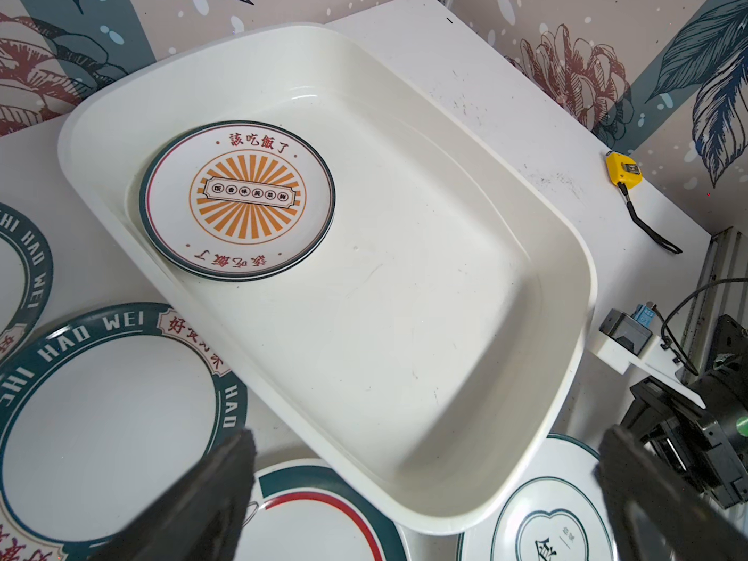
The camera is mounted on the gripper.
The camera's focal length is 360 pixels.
side offset the green-rimmed plate near (104, 409) - Left by 25.1 centimeters.
